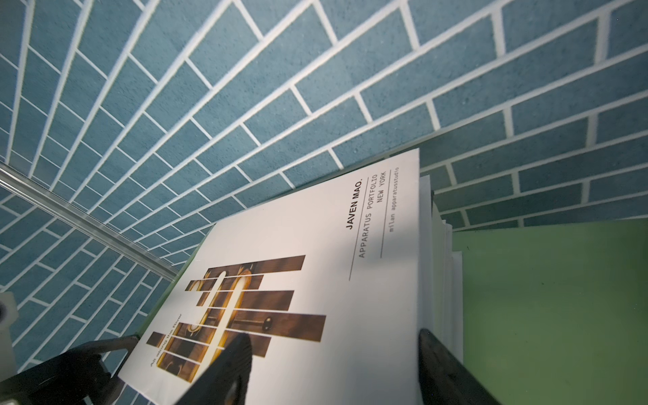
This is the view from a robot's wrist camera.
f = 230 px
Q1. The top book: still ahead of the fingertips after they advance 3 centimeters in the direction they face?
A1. Yes.

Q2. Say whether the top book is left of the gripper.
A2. Yes.

